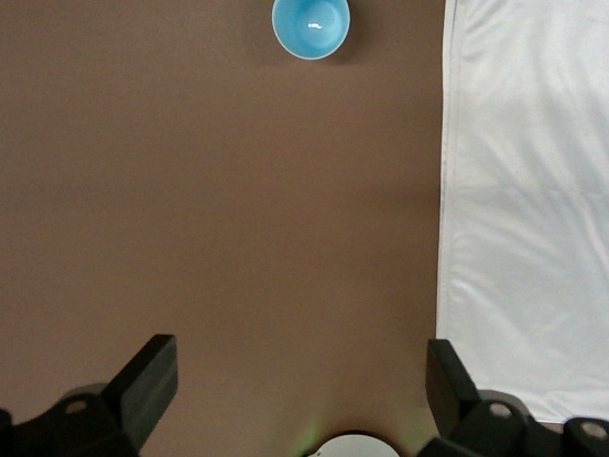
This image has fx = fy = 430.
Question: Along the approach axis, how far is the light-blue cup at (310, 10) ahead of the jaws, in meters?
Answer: Estimated 0.347 m.

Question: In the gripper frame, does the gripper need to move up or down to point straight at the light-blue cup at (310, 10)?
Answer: It's up.

